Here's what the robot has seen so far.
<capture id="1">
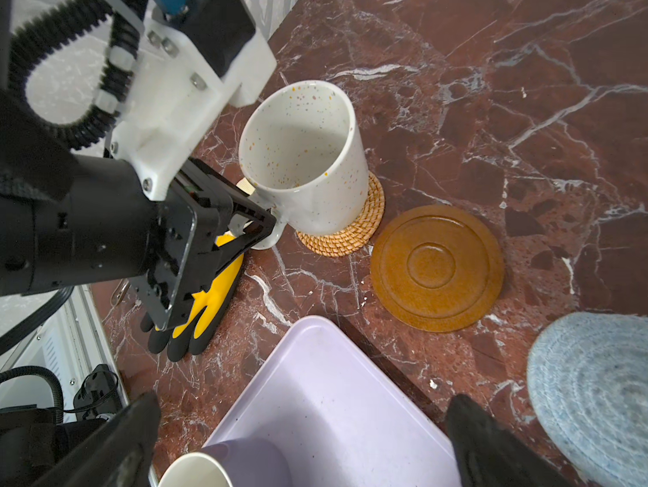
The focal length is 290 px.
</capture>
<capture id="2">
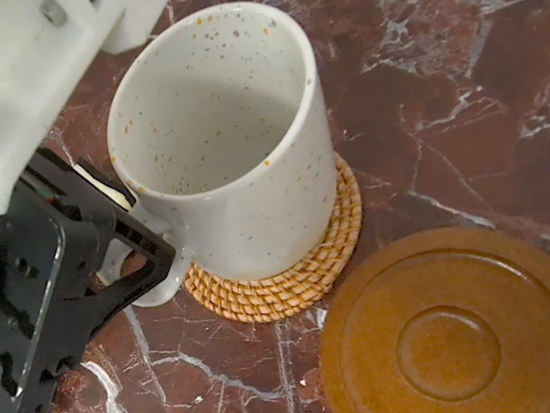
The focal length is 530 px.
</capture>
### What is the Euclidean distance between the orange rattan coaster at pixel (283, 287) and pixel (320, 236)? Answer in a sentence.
It comes to 3.3 centimetres.

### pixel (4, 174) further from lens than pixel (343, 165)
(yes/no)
no

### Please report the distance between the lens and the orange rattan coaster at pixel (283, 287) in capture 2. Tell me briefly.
About 28.8 centimetres.

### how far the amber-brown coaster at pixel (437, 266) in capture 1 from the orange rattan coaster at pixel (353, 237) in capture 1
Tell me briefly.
Around 8.7 centimetres, point to point.

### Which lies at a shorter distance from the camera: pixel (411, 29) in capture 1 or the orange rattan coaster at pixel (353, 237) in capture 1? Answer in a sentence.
That would be the orange rattan coaster at pixel (353, 237) in capture 1.

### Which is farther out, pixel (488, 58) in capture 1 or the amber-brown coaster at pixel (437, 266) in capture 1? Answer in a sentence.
I think pixel (488, 58) in capture 1.

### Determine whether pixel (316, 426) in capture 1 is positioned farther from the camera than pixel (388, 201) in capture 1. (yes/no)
no

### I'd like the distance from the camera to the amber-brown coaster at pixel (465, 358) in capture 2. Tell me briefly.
25.1 centimetres or so.

